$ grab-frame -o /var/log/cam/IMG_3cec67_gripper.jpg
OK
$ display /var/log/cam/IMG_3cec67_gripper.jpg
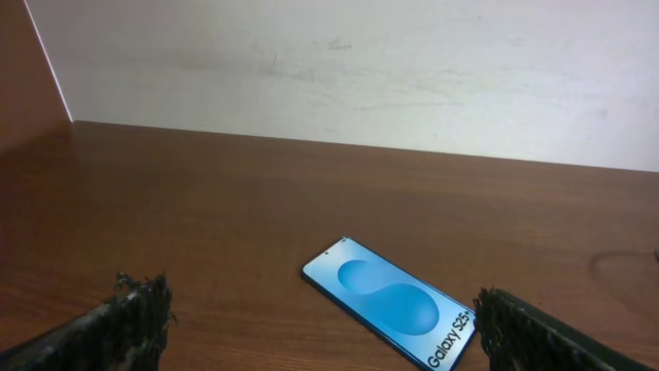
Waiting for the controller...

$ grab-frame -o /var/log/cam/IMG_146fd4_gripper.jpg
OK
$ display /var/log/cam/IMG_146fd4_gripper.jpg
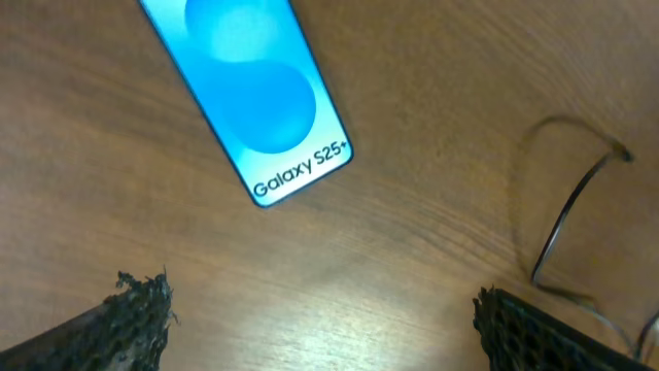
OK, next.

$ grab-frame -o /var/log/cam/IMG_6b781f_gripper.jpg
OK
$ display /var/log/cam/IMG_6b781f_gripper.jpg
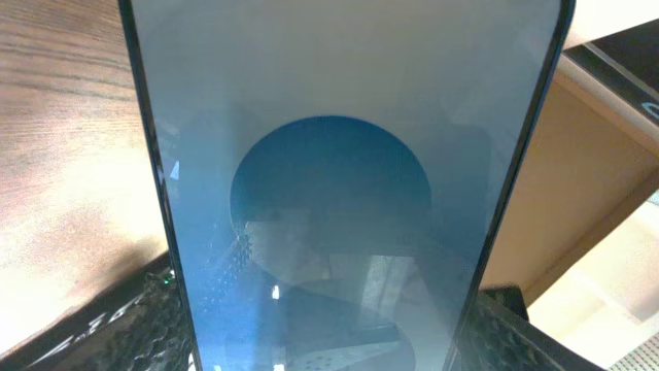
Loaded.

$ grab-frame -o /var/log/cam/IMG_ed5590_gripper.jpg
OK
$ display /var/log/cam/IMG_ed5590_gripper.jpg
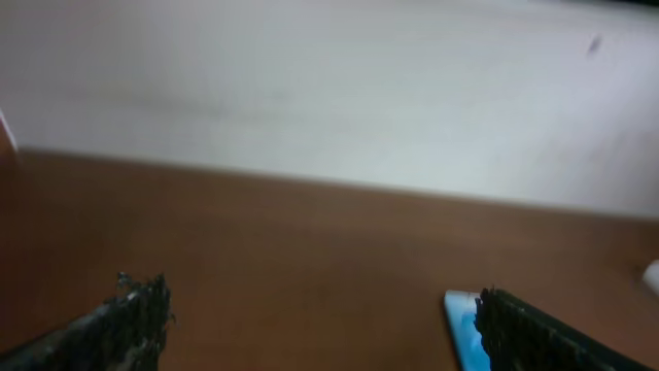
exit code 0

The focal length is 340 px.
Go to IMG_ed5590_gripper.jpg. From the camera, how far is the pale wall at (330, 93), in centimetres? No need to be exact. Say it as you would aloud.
sixty-one centimetres
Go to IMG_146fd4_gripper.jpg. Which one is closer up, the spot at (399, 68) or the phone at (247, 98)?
the phone at (247, 98)
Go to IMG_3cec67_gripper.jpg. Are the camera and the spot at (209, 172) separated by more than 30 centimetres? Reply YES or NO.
YES
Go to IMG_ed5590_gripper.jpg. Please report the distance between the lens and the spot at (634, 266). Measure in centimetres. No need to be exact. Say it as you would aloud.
sixty-two centimetres
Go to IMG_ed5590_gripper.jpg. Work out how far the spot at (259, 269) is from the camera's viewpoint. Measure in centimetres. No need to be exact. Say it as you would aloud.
forty-nine centimetres
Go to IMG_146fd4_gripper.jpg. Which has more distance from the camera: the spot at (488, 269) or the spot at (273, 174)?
the spot at (488, 269)
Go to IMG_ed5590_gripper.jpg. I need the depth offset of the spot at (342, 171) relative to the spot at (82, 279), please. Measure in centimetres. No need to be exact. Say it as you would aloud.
twenty-seven centimetres
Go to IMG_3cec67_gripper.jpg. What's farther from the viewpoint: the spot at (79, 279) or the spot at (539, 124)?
the spot at (539, 124)
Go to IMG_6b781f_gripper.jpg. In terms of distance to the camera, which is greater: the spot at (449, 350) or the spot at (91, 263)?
the spot at (91, 263)
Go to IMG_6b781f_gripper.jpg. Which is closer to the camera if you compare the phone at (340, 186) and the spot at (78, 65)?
the phone at (340, 186)
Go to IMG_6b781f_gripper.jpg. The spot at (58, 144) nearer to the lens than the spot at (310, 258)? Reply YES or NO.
NO
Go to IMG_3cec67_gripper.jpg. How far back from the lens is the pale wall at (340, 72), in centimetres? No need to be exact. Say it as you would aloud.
fifty-seven centimetres
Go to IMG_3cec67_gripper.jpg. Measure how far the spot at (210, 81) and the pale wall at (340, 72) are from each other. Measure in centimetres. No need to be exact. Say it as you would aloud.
twenty-three centimetres
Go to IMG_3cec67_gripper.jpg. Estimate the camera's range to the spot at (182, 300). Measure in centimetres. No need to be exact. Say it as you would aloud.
thirty centimetres
